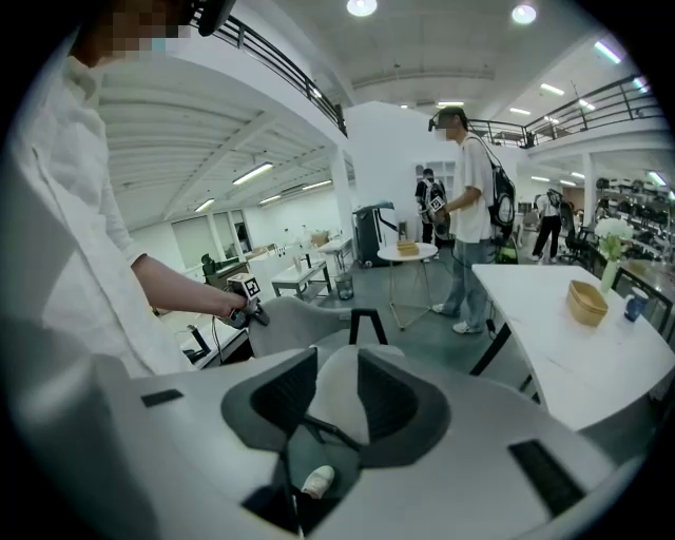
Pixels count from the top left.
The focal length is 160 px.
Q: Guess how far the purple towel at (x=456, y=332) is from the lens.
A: Purple towel not found.
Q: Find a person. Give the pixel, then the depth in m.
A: (x=469, y=212), 0.82 m
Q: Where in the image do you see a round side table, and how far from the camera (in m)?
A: (x=424, y=251), 1.15 m
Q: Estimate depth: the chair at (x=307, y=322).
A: 0.67 m.
